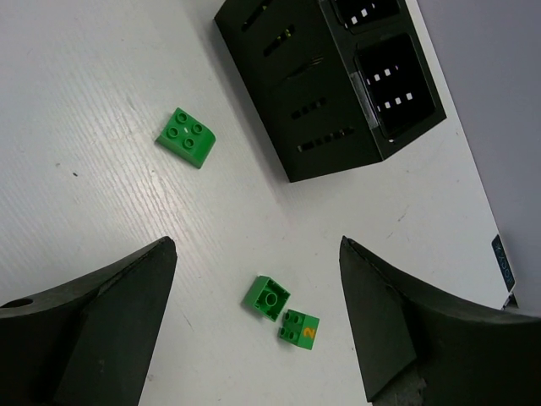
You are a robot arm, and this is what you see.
Euclidean distance the surface at (354, 386) to the black container at pixel (330, 76)	13.8 in
the black container at pixel (330, 76) z-depth	10.2 in
the surface at (354, 386) depth (from camera)	15.6 in
lens-to-surface at (172, 168) distance	11.9 in
